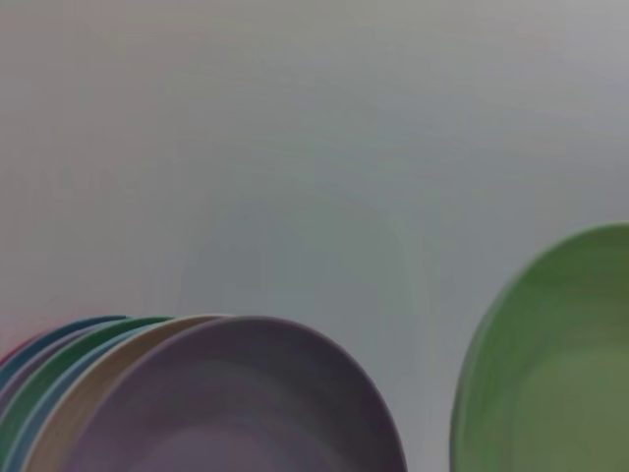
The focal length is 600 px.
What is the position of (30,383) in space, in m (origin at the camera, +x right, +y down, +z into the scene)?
(-0.146, 0.077, 0.318)

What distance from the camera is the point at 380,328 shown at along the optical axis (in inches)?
21.51

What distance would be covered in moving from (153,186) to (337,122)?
0.181 meters

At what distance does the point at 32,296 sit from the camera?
1.470 ft

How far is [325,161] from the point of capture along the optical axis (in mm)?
555

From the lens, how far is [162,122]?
509mm

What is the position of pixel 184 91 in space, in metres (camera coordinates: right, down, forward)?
(-0.107, -0.127, 0.520)

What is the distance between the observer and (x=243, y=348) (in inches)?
11.53

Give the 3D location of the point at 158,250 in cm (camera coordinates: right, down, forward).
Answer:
(-12.3, 1.0, 49.5)

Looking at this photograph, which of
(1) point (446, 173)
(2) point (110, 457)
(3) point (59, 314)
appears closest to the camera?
(2) point (110, 457)

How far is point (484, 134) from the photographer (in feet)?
1.997

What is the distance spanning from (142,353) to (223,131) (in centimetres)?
28.6

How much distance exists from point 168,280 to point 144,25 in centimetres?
21.7

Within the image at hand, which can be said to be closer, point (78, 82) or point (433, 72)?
point (78, 82)

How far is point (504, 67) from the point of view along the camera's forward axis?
629 mm

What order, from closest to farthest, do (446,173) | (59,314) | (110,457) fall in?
1. (110,457)
2. (59,314)
3. (446,173)

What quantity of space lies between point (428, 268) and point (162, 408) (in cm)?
34.9

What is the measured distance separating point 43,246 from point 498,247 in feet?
1.349

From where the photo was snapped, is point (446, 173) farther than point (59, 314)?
Yes

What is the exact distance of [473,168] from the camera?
0.599 metres

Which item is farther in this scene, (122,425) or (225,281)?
(225,281)

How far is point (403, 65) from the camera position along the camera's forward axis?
593 millimetres

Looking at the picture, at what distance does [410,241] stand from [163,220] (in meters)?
0.229
